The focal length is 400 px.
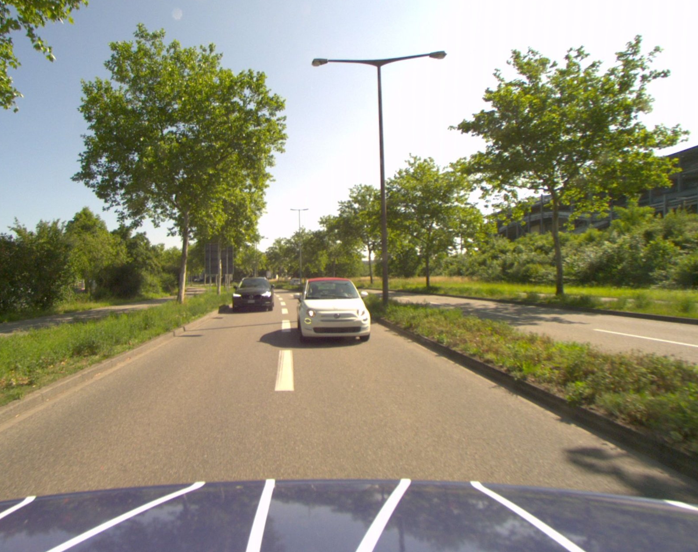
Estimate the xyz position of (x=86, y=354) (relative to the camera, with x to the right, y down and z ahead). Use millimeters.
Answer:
(-4942, 1471, 6678)

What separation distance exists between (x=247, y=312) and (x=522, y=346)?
1338cm

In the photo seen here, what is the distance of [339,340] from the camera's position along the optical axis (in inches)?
399

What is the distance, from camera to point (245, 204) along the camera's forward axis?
2906 cm

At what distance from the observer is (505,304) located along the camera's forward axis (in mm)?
21464

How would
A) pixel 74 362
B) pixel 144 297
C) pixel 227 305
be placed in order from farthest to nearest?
pixel 144 297 > pixel 227 305 > pixel 74 362

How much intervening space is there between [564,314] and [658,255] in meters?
20.8

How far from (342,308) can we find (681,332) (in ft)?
28.2

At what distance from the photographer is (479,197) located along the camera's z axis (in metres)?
26.8

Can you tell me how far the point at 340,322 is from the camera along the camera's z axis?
32.9ft

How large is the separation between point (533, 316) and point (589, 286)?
64.4 ft

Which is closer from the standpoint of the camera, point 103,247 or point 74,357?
point 74,357

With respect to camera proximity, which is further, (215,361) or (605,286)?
(605,286)

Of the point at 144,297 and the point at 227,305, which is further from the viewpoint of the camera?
the point at 144,297

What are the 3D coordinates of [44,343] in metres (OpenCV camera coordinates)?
(-7.60, 1.67, 8.63)

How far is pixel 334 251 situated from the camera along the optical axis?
67.2 meters

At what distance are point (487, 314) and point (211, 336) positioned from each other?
1081 cm

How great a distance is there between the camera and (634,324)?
13.6m

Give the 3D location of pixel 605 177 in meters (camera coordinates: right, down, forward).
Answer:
(11.06, -4.38, 20.70)

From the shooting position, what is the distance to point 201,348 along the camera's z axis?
8995 mm

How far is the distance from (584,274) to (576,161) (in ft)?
68.1

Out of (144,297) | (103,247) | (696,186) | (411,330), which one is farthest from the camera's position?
(696,186)

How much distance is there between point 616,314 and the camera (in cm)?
1538
